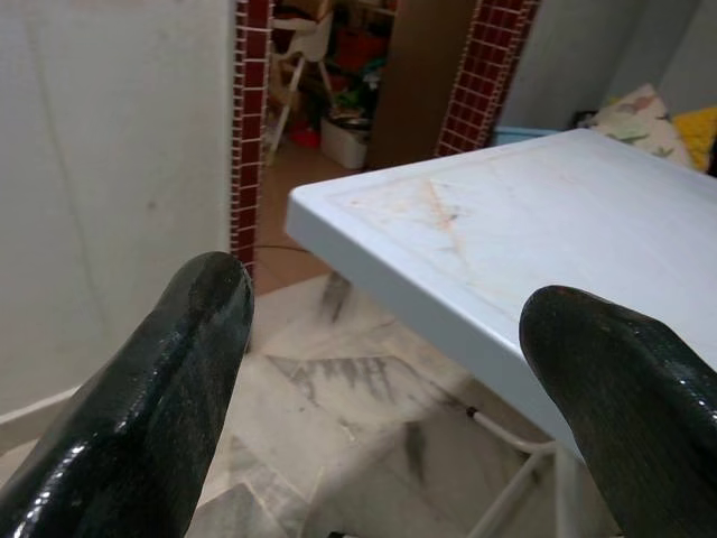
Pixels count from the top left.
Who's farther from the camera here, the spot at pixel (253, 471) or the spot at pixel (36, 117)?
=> the spot at pixel (253, 471)
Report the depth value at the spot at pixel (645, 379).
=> 6.7 cm
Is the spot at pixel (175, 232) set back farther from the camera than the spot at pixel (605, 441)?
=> yes
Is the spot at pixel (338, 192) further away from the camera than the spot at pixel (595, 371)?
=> yes
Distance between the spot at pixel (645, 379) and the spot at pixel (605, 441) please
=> 1.6 cm
